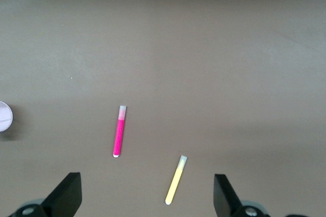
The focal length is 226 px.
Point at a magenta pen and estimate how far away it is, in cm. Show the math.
Location: (119, 131)
Edges: (116, 157), (123, 106)
Span in the image = √((123 - 116)² + (157 - 106)²) = 51 px
True span ≈ 13.3 cm
Distance = focal length · true span / span in the image = 226 · 13.3 / 51 = 58.9 cm
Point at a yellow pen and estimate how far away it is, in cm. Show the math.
Location: (175, 180)
Edges: (167, 204), (184, 156)
Span in the image = √((184 - 167)² + (204 - 156)²) = 51 px
True span ≈ 13.5 cm
Distance = focal length · true span / span in the image = 226 · 13.5 / 51 = 59.8 cm
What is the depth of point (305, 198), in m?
0.582
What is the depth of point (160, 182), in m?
0.584
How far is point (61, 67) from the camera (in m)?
0.574
